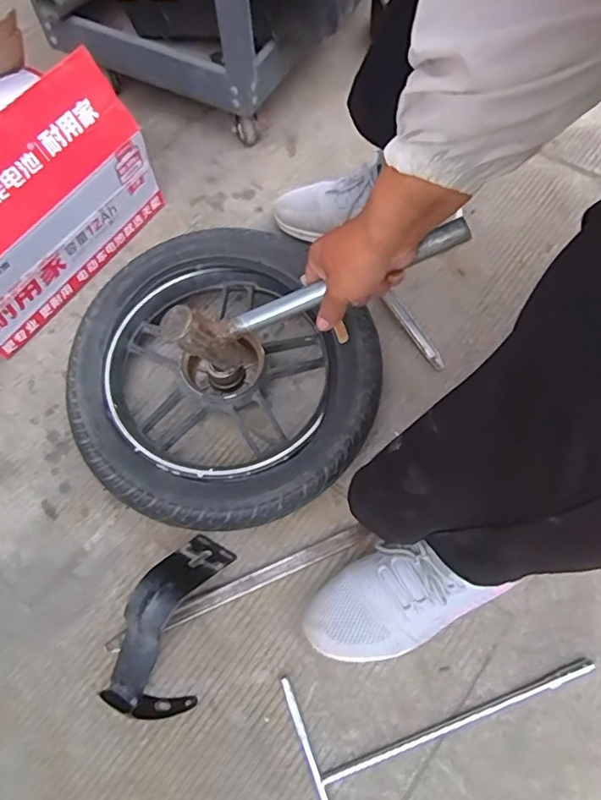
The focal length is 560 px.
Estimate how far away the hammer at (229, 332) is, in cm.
54.5
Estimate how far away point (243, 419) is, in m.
0.598
